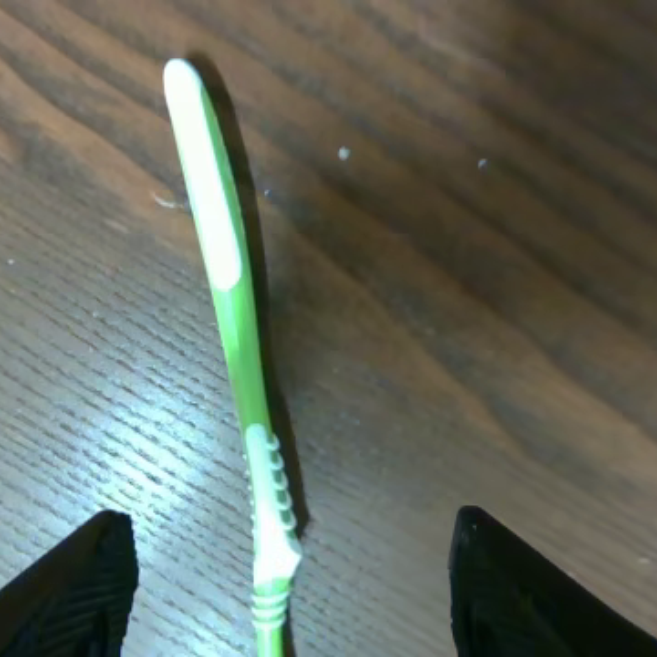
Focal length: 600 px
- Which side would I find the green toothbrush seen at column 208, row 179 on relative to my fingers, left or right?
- Left.
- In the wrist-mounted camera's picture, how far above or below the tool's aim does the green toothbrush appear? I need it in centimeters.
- Up: 4.4 cm.
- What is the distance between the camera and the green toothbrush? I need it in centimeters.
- ~13.2 cm.
